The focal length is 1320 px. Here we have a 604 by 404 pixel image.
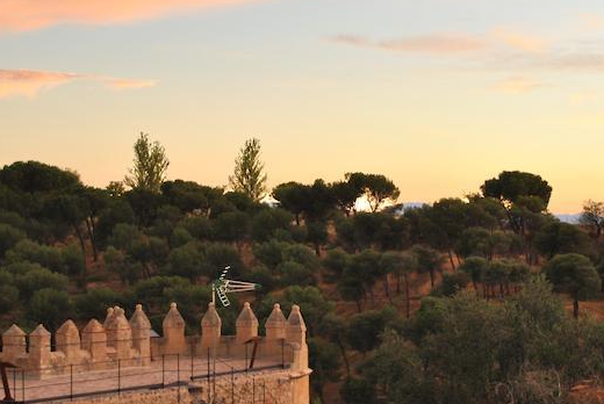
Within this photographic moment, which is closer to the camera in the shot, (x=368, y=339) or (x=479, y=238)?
(x=368, y=339)

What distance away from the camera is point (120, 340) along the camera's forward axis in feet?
92.1

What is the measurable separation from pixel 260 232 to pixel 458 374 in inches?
1530

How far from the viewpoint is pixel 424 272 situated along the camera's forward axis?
72.2m

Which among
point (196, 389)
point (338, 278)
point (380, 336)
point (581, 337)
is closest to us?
point (196, 389)

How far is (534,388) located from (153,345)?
9.90 metres

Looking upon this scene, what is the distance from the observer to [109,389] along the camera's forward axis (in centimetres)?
2466

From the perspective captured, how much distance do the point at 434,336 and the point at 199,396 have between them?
656 inches

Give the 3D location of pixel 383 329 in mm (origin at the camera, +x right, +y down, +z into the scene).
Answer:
(3528, 5464, 57110)

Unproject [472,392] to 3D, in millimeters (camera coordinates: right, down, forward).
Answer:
(4860, 5446, 37916)

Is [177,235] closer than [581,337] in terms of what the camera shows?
No

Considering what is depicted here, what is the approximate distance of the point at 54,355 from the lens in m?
26.8

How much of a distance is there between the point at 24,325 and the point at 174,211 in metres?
26.1

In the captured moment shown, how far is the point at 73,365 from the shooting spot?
27111mm

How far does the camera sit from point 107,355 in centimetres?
2792

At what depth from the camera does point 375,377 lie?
48385 millimetres

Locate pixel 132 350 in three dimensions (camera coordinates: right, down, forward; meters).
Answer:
(-3.58, 3.14, 28.36)

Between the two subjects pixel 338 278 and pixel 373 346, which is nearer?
pixel 373 346

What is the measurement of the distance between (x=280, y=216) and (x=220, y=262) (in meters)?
12.8

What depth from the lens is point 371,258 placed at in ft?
222

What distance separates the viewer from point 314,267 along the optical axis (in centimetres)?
6891

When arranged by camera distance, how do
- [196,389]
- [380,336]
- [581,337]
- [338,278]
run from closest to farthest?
1. [196,389]
2. [581,337]
3. [380,336]
4. [338,278]

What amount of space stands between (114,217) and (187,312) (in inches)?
944
